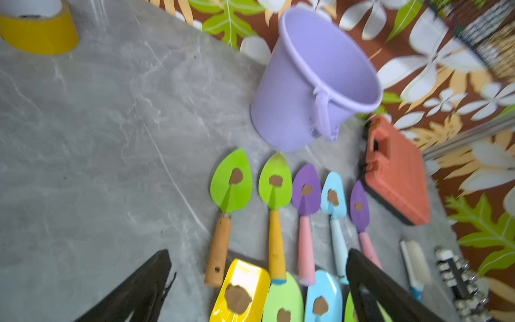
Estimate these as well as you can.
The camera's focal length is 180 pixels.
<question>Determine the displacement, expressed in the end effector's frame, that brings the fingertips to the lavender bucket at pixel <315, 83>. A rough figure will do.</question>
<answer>Right 0.08 meters, up 0.06 meters, forward 0.19 meters</answer>
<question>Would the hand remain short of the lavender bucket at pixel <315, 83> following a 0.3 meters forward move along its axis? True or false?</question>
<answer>False</answer>
